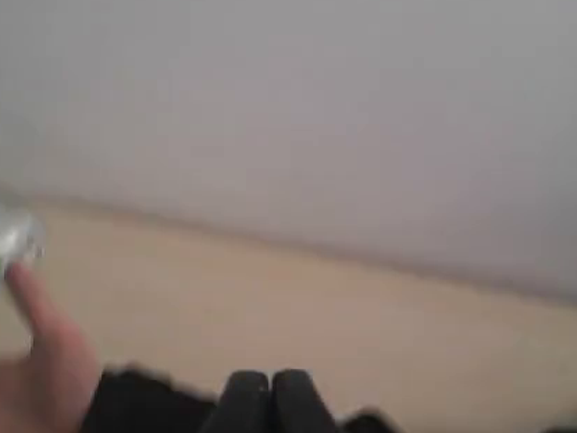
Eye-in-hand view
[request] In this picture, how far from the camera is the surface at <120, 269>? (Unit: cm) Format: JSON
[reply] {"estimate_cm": 59.2}
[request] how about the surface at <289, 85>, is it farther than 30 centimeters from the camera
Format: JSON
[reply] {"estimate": true}
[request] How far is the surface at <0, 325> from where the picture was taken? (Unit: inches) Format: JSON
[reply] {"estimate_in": 20.8}
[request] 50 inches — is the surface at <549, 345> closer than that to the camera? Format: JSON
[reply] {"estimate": true}
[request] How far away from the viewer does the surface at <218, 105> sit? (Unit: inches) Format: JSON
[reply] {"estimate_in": 20.7}
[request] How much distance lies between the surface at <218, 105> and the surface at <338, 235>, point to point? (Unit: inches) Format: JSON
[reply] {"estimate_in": 7.3}
